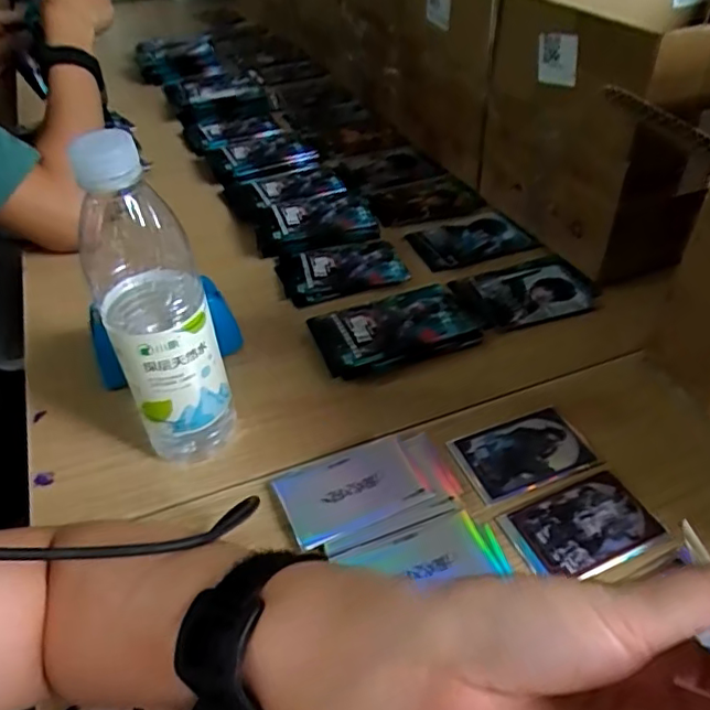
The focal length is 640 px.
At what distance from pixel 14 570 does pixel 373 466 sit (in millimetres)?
229

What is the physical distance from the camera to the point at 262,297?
617 mm

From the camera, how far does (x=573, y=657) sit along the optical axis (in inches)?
7.28

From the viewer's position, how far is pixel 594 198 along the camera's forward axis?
1.855ft

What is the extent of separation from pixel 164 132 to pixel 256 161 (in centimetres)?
22.2

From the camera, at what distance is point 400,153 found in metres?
0.82

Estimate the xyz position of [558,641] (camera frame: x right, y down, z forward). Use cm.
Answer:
(5.9, 8.3, 18.5)

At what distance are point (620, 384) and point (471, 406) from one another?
0.12 metres

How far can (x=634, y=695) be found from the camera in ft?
0.70

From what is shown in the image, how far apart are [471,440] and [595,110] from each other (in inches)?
11.57

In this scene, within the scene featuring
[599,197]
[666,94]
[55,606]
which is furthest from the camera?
[599,197]

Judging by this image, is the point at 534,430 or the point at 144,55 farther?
the point at 144,55

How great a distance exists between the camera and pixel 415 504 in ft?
1.37

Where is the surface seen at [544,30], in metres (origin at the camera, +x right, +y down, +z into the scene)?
(0.167, -0.287, 0.564)

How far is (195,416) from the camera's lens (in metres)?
0.42

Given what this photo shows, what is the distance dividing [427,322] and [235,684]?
1.171 feet

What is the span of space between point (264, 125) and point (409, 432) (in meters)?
0.58

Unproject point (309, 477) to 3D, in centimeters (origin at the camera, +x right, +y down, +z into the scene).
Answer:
(-3.1, 8.4, 43.9)

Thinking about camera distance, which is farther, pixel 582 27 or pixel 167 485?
pixel 582 27

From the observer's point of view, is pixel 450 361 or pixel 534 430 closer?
pixel 534 430

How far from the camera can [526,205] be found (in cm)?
64.4

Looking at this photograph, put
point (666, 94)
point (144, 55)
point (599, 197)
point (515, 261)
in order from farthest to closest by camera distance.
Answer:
point (144, 55)
point (515, 261)
point (599, 197)
point (666, 94)

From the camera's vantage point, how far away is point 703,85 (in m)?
0.52
